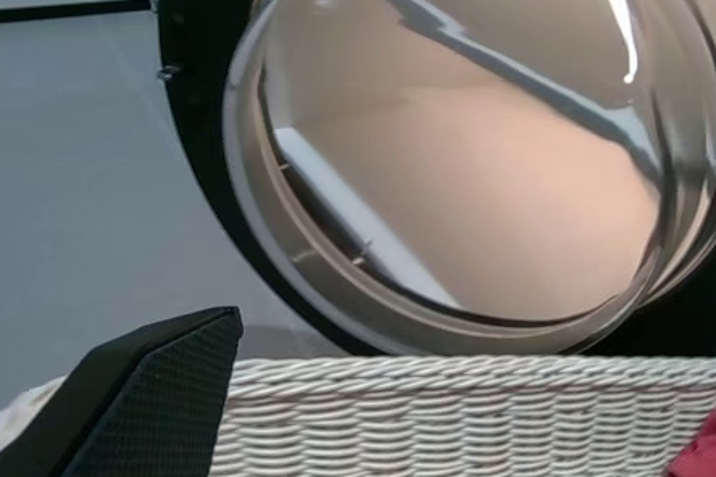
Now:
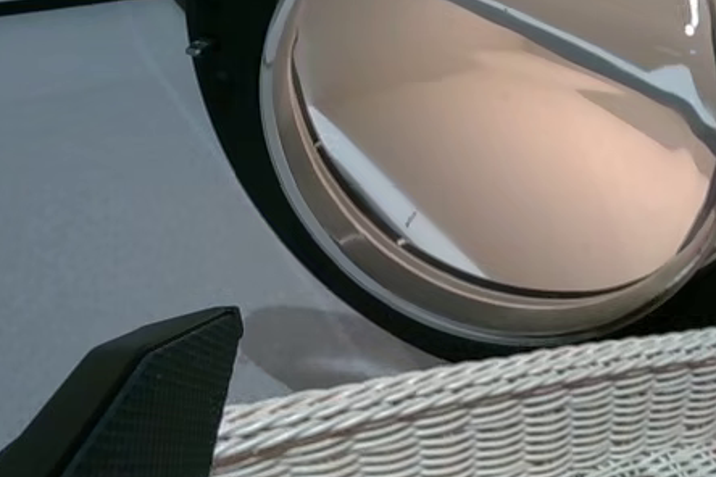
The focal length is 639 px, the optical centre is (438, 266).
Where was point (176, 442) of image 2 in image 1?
on the gripper
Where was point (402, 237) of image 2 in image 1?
[360, 257]
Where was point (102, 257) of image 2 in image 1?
[67, 265]
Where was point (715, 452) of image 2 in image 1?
out of view
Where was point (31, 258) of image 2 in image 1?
out of view
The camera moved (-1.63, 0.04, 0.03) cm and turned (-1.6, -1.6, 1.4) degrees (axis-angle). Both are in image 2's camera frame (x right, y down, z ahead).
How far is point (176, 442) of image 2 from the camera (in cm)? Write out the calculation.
In image 1: it moves with the camera, so can't triangulate
Depth ≈ 8.7 cm
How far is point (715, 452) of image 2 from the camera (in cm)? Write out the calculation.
In image 1: out of view, so can't triangulate
Depth ≈ 31.7 cm
